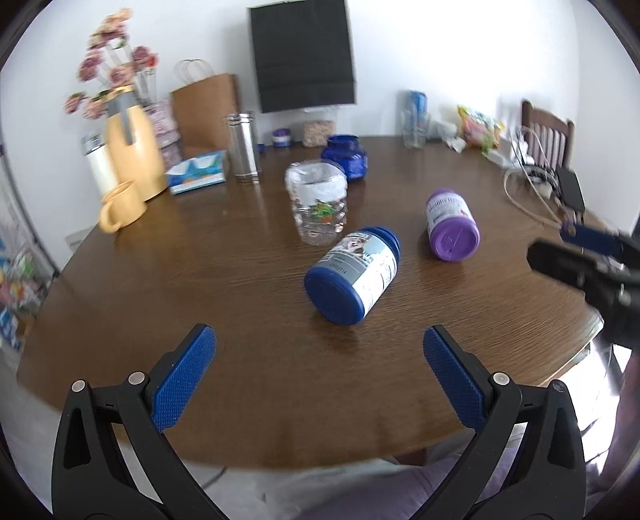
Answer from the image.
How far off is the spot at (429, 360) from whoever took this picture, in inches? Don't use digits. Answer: four inches
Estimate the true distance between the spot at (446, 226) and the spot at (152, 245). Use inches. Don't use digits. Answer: seventeen inches
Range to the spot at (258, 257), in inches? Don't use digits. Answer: twelve inches
